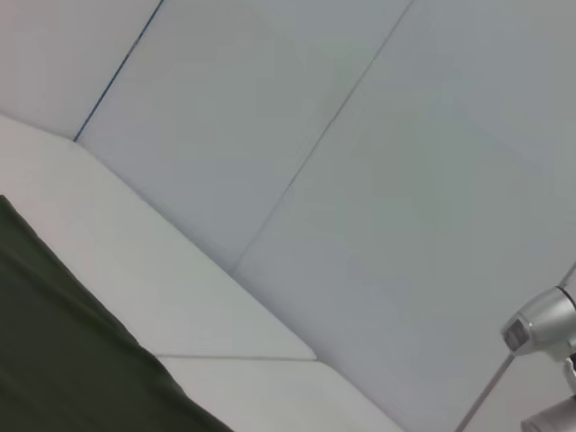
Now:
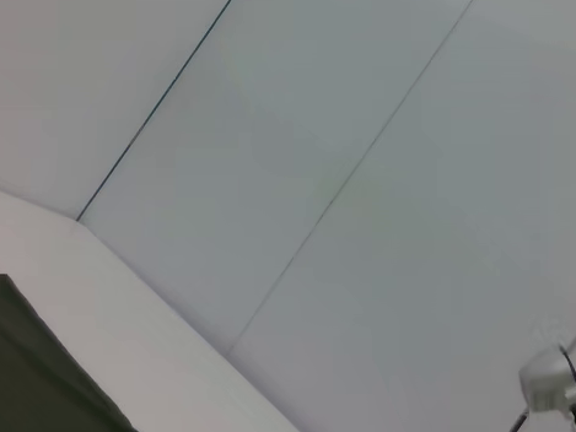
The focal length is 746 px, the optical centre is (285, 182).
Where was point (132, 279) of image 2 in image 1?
[133, 199]
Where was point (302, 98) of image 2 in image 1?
[303, 9]
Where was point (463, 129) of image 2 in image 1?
[472, 37]
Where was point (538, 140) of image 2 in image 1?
[551, 47]
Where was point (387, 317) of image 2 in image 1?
[393, 232]
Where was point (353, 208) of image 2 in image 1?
[357, 122]
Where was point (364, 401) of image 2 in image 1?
[370, 316]
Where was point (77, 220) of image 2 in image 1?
[75, 140]
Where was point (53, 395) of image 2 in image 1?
[57, 316]
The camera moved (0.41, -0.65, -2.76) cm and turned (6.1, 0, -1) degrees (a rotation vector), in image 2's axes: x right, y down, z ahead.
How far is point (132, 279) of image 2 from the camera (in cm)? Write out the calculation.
Same point in image 1: (133, 199)
Lens distortion: small
With the camera's turn undone = (133, 199) rotated by (-6.1, 0, 1) degrees = (131, 276)
Disparity in y = 276 - 279 = -3 px, too small to triangulate
Estimated depth: about 117.0 cm
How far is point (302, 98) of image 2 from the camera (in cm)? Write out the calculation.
Same point in image 1: (303, 9)
Lens distortion: small
With the camera's turn undone = (303, 9) rotated by (-6.1, 0, 1) degrees = (305, 91)
Disparity in y = 91 - 98 = -7 px, too small to triangulate
Estimated depth: about 117.6 cm
